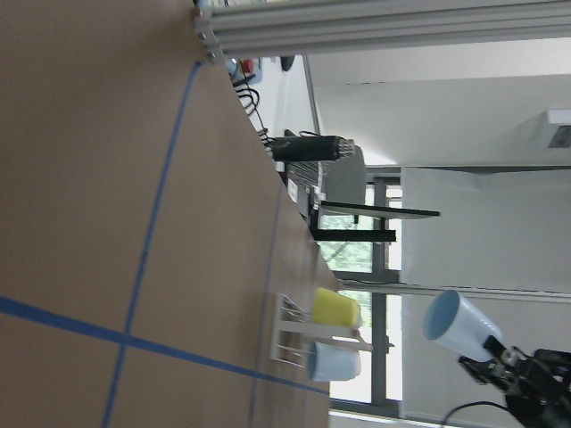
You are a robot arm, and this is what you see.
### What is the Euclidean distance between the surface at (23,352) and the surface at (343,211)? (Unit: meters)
1.00 m

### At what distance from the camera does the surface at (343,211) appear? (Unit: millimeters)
1228 mm

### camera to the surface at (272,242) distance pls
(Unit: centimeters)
85 cm

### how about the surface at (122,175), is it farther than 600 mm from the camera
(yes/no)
no

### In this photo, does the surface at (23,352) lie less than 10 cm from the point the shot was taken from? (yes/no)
no

